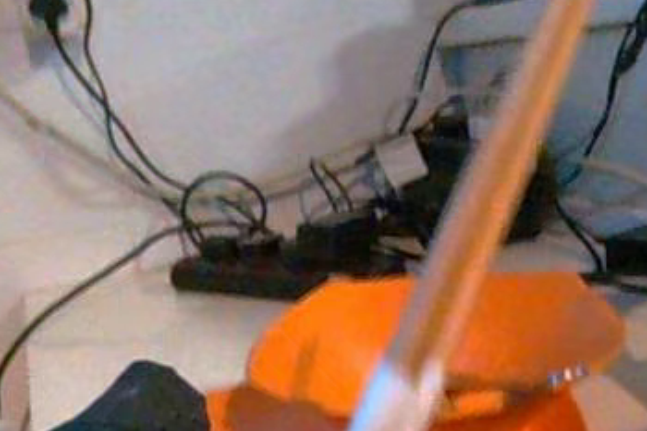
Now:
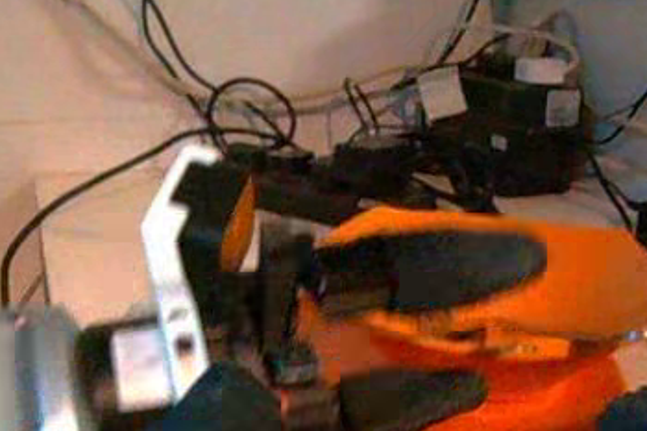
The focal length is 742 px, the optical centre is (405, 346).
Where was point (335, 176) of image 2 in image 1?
[302, 255]
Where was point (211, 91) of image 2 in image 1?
[183, 191]
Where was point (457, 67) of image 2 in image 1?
[413, 134]
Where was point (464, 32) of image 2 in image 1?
[419, 99]
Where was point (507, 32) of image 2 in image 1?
[459, 94]
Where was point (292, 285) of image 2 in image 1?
moved
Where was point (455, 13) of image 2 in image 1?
[409, 83]
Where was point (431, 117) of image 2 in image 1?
[395, 184]
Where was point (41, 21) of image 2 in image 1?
[15, 150]
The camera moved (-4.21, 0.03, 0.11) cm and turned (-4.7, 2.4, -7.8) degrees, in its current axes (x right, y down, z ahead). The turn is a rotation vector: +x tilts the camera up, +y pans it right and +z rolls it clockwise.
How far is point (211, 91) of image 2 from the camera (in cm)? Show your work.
Match in image 1: (183, 191)
Lens distortion: small
Corrected for the turn = (183, 191) rotated by (4.7, -2.4, 7.8) degrees = (172, 92)
Disparity in x = 172 - 211 = -39 px
Pixels from centre = 172 - 405 = -233 px
Depth = (focal length * move right - pixels from centre * move ahead) / disparity = (742 * (-4.21) - (-233) * 0.11) / (-39) = (-3123.82 - (-25.63)) / (-39) = -3098.19 / (-39) = 79.4 cm
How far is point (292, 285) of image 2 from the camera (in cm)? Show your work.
Match in image 1: it moved, so can't triangulate
Depth by eye ≈ 24.9 cm
